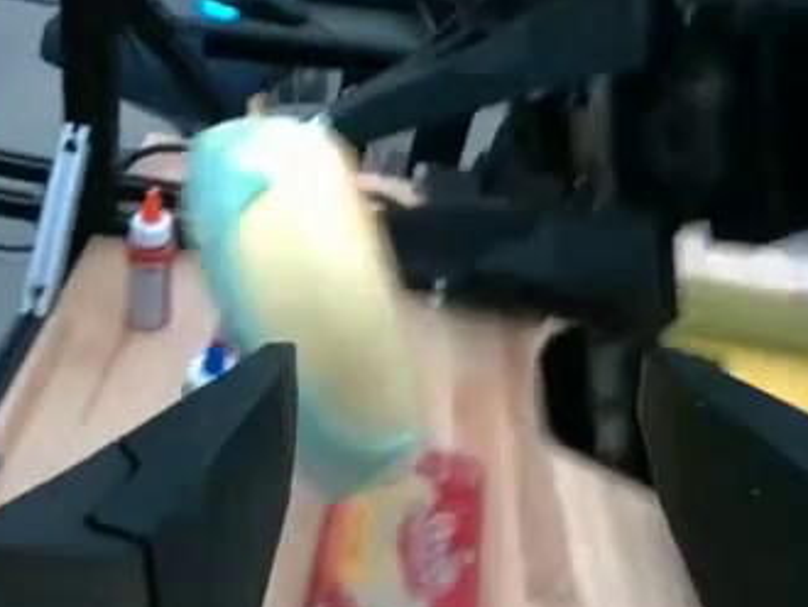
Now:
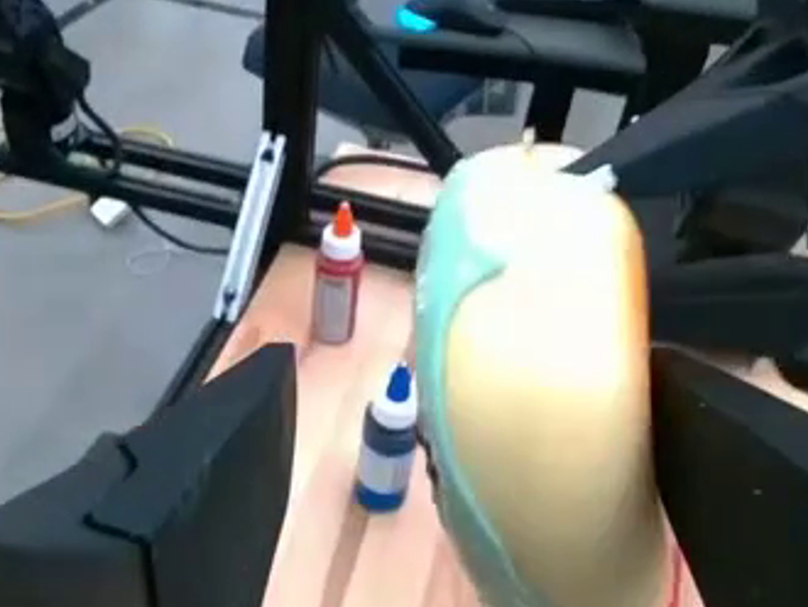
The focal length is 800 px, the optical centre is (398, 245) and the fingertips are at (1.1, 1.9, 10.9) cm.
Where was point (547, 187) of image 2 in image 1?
[278, 132]
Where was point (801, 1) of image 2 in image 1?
out of view
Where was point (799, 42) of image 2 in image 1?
[482, 27]
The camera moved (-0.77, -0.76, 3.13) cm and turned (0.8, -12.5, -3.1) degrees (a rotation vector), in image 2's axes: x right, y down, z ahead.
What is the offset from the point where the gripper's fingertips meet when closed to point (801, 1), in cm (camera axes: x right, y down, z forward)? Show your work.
Match in image 1: out of view, so can't triangulate
Depth ≈ 15.7 cm
Right of the camera = (x − centre x) × depth ÷ focal length = (801 − 398) × 15.7 ÷ 800 = 7.9 cm
Down from the camera = (y − centre y) × depth ÷ focal length = (1 − 245) × 15.7 ÷ 800 = -4.8 cm
From the fingertips = (right, down, depth) − fingertips = (7.9, -4.8, 15.7) − (1.1, 1.9, 10.9) = (6.8, -6.7, 4.8) cm
Is that point where the fingertips would close? no
